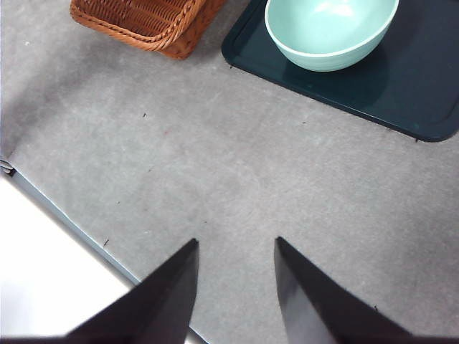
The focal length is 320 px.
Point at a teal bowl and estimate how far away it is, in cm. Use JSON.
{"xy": [323, 35], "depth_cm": 35.6}
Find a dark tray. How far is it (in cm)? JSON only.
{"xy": [404, 87], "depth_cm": 31.1}
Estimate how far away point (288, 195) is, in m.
0.312
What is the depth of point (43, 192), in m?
0.412
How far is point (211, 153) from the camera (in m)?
0.355
